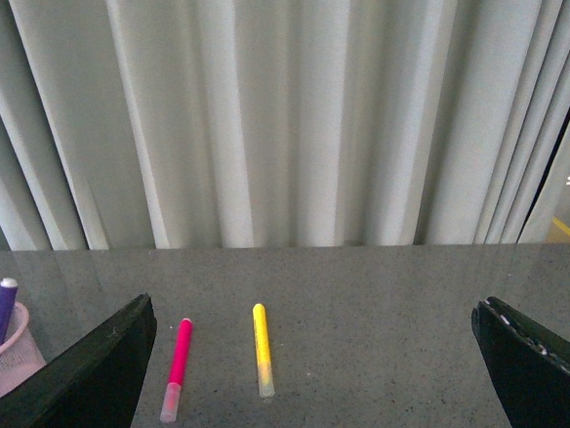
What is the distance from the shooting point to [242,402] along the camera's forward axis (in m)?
0.397

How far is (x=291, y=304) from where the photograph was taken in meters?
0.530

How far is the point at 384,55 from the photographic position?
569mm

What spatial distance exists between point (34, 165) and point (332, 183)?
17.58 inches

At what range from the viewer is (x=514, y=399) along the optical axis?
0.084 meters

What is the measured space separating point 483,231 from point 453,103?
0.225 meters

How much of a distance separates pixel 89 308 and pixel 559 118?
704mm

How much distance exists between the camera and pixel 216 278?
58.6 cm

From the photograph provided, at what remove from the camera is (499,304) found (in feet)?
0.305

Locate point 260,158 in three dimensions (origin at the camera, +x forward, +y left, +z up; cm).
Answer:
(60.8, 3.9, 8.6)

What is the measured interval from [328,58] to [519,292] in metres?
0.421

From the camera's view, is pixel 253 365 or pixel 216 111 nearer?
pixel 253 365

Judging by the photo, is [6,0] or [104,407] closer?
[104,407]

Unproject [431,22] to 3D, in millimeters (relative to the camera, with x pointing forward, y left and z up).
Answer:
(485, -182, 236)

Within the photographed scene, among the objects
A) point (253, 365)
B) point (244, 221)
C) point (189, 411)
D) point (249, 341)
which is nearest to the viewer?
point (189, 411)

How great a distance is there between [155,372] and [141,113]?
1.109ft

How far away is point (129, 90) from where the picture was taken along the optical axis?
51.4cm

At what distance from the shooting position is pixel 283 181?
2.195ft

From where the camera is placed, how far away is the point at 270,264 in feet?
2.029

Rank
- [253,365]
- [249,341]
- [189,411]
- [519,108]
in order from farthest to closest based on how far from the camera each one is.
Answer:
[519,108], [249,341], [253,365], [189,411]

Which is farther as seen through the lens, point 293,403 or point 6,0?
point 6,0

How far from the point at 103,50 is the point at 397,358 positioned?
562 millimetres

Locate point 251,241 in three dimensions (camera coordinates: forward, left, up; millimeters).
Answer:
(664, 58, -48)
